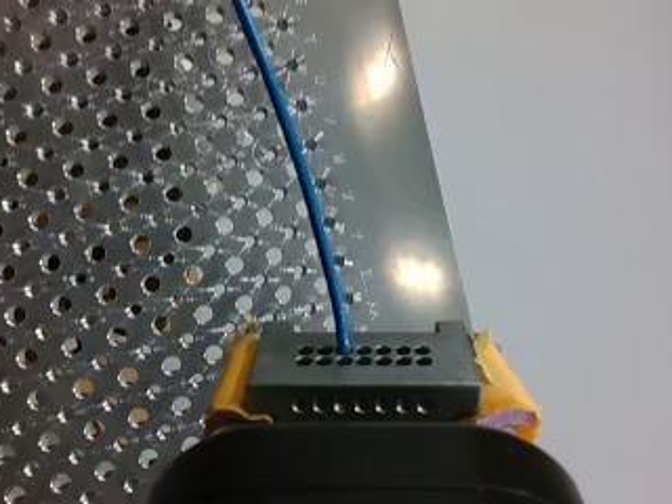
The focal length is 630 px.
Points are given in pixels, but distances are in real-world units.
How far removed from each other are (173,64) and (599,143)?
0.773ft

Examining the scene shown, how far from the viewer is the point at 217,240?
306mm

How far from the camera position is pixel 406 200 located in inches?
12.75

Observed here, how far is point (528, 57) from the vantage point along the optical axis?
35.1cm

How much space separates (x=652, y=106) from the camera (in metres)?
0.368

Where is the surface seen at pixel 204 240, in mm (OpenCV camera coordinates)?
(-63, -5, 305)

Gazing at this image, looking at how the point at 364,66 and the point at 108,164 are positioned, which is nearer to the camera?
the point at 108,164

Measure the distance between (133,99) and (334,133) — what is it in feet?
0.316

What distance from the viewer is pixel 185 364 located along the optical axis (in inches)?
11.90

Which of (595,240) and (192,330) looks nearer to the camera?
(192,330)

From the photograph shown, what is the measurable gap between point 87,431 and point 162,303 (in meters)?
0.068

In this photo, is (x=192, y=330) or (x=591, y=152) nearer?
(x=192, y=330)

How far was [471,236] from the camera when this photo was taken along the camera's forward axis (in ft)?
1.128

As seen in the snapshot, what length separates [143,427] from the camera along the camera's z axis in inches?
11.74

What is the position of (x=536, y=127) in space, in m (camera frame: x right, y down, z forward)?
(0.112, -0.069, 0.352)

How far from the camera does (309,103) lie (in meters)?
0.316
